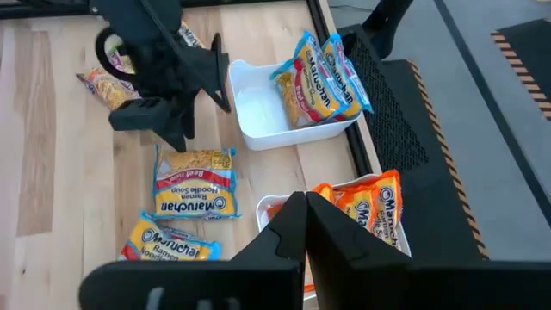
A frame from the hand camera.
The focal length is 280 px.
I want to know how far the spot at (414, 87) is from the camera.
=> About 1.625 m from the camera.
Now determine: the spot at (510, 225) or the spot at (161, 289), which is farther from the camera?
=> The spot at (510, 225) is the farther one.
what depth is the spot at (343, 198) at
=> The camera is 0.407 m from the spot at (343, 198).
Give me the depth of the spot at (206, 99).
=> Maybe 0.506 m.
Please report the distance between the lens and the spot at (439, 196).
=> Its depth is about 1.285 m.
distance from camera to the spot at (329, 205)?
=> About 0.091 m.
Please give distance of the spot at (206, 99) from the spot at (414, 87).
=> They're about 1.491 m apart.
